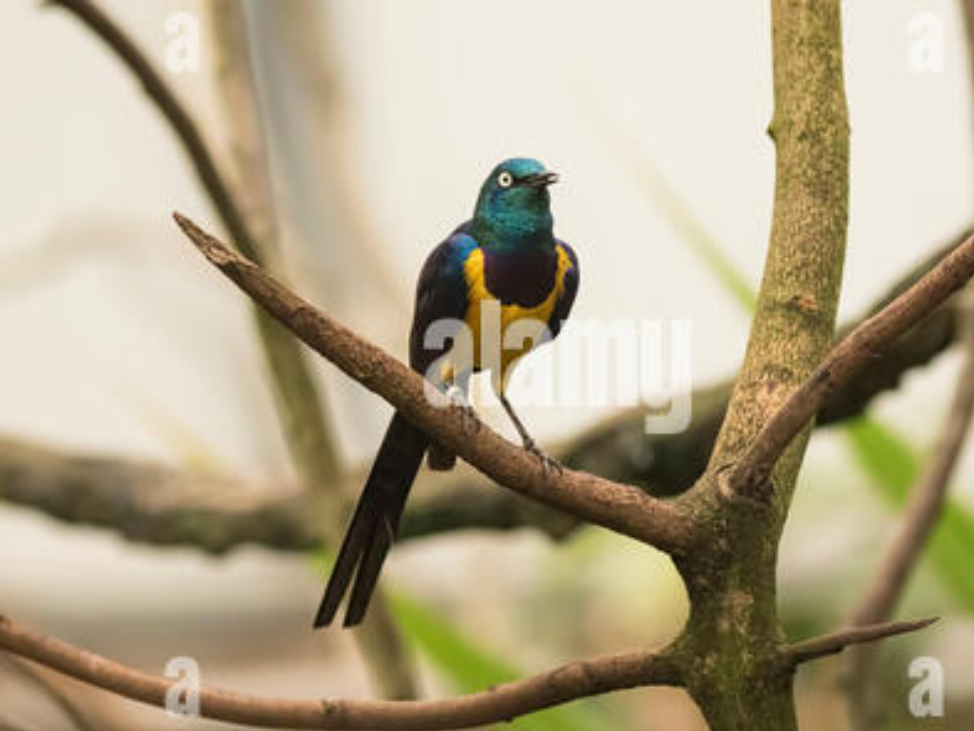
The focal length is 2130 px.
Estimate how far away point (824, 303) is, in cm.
121.1
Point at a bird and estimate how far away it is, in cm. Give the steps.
Location: (464, 298)
Endpoints: (325, 625), (544, 169)
Apparent size = √((544 − 325)² + (625 − 169)²) = 506 px
Real size ≈ 30.4 cm
Depth = focal length × real size ÷ apparent size = 2130 × 30.4 ÷ 506 = 128.0 cm
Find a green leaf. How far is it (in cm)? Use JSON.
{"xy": [494, 672], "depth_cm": 165.0}
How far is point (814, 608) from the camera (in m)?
2.141
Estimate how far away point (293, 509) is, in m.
1.808
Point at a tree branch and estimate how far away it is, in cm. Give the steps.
Location: (444, 415)
Endpoints: (177, 216), (682, 548)
Apparent size = √((682 − 177)² + (548 − 216)²) = 604 px
Real size ≈ 32.1 cm
Depth = focal length × real size ÷ apparent size = 2130 × 32.1 ÷ 604 = 113.2 cm
